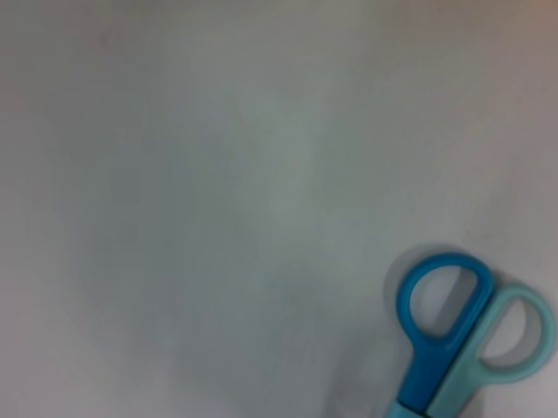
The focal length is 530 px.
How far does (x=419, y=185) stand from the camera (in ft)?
0.583

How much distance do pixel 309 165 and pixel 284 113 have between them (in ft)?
0.065

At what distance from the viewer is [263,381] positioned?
186 mm

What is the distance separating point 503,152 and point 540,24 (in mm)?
42

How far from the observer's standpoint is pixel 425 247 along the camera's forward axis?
7.04 inches

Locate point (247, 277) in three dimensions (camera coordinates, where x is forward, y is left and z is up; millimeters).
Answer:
(184, 13, -24)

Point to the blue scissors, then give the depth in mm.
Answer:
(443, 324), 180 mm

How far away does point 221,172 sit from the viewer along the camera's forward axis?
18.3 cm

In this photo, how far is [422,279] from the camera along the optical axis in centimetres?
18.0

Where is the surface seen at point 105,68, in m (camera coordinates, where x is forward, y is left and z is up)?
(0.184, 0.062, 0.049)

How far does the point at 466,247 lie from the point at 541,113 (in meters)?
0.050

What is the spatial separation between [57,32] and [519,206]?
16.7cm

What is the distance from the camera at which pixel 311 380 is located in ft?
0.607

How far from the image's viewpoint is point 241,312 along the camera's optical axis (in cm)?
18.5

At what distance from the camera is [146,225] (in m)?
0.186
